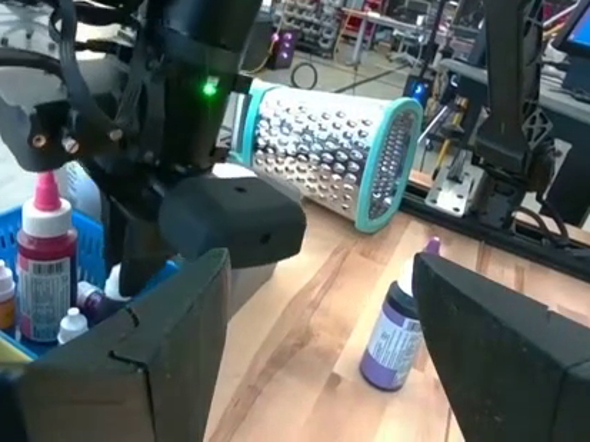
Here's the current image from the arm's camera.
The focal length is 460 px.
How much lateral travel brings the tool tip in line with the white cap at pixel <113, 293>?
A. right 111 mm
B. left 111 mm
B. left 111 mm
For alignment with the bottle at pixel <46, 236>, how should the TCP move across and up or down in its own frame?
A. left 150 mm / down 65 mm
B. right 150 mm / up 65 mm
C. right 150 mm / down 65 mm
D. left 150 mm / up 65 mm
A. left 150 mm / down 65 mm
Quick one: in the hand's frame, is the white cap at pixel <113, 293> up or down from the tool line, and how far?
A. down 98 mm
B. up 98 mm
A. down 98 mm
